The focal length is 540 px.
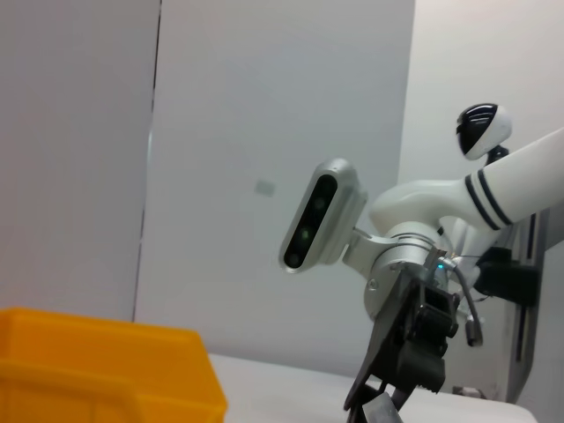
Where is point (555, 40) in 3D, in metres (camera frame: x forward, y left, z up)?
(2.268, -1.170, 0.725)

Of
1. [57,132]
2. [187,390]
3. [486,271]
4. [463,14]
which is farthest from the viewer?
[463,14]

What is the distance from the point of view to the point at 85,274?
743 mm

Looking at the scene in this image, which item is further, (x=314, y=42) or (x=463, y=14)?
(x=463, y=14)

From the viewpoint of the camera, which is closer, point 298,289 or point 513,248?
point 298,289

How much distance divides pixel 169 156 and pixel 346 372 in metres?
0.441

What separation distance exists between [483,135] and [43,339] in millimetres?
1856

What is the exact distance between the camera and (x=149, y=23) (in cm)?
83.8

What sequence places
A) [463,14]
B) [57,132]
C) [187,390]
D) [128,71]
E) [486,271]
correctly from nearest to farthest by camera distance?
1. [187,390]
2. [57,132]
3. [128,71]
4. [486,271]
5. [463,14]

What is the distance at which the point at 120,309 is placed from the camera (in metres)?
0.854

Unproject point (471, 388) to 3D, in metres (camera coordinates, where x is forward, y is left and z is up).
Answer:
(2.367, -0.850, -0.763)

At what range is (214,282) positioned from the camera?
2.837ft

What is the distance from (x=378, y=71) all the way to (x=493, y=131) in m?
1.355

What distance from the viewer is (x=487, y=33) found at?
7.557 ft

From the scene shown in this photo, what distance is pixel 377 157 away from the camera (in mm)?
819

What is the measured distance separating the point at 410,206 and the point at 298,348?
37.0 centimetres

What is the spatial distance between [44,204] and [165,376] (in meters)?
0.283

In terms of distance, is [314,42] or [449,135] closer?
[314,42]

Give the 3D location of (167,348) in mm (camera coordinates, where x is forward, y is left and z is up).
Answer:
(477, 96, -119)

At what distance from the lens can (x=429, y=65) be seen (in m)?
2.351

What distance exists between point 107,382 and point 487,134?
6.333 ft

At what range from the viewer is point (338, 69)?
0.824m

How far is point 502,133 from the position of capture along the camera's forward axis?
200.2 centimetres
